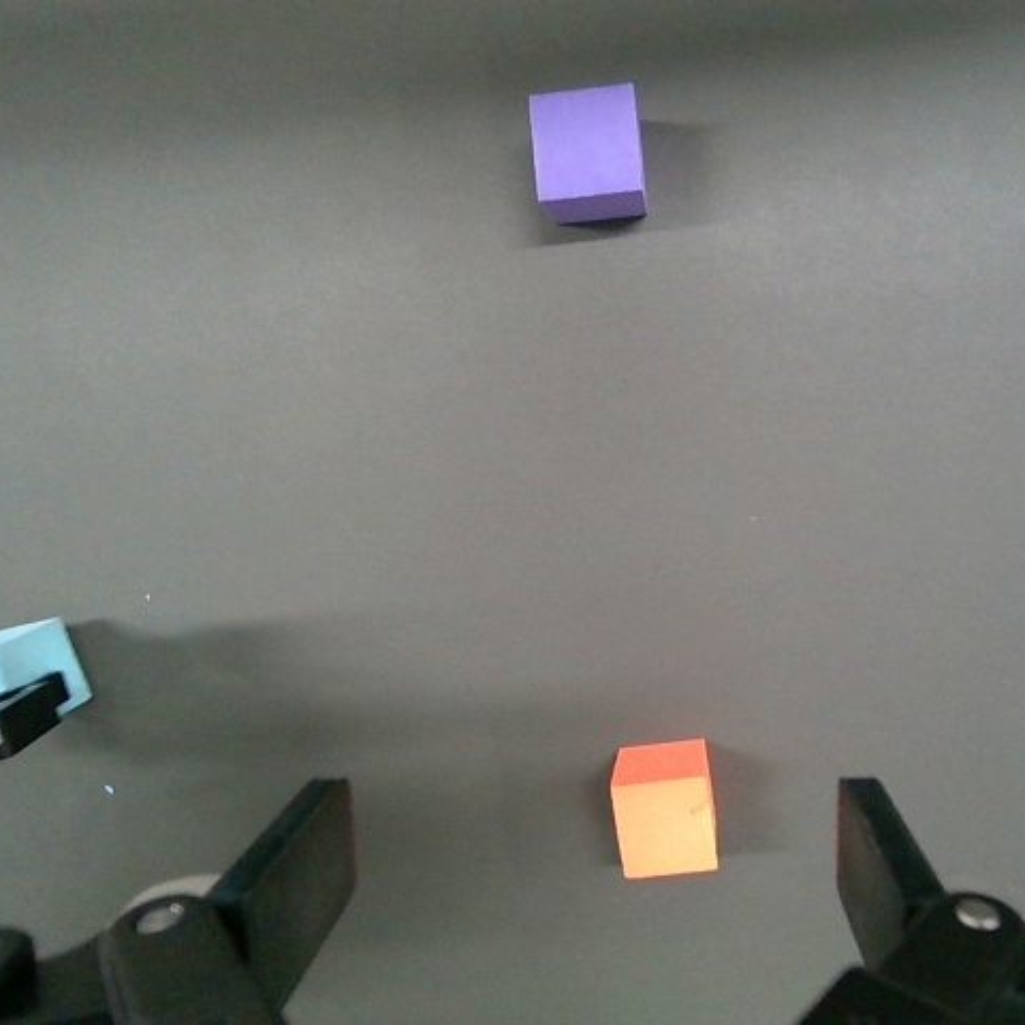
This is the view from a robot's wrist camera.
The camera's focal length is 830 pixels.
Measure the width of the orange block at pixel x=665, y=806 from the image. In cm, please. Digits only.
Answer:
6.4
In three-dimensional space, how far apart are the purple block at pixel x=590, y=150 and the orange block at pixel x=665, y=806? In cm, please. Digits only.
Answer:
39.6
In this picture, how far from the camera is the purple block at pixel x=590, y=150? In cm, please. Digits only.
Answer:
47.0
